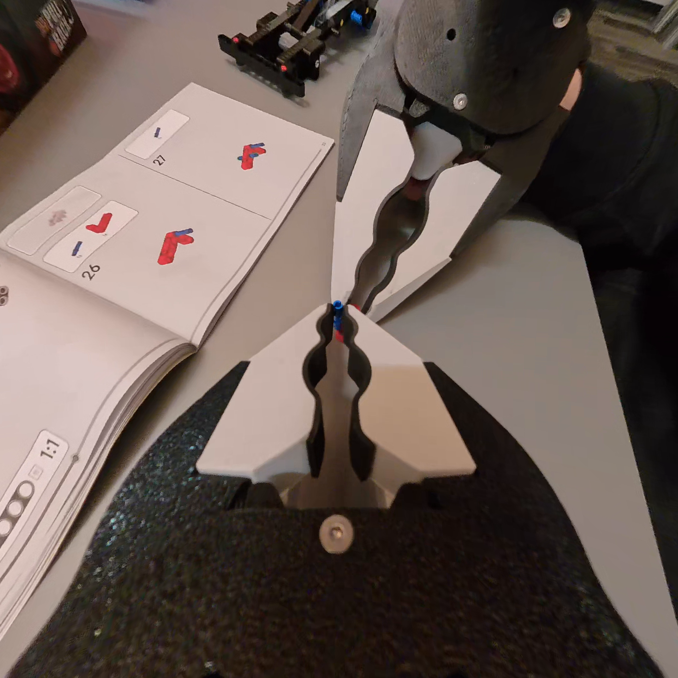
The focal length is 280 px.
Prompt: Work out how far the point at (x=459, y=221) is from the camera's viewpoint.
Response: About 0.137 m.

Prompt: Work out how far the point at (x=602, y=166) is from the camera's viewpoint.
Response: About 0.196 m.

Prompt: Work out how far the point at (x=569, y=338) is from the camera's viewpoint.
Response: About 0.192 m.

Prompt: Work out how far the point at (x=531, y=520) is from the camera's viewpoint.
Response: About 0.056 m.

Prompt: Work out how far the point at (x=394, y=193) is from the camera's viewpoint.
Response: About 0.138 m.

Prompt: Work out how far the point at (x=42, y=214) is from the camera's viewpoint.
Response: About 0.168 m.

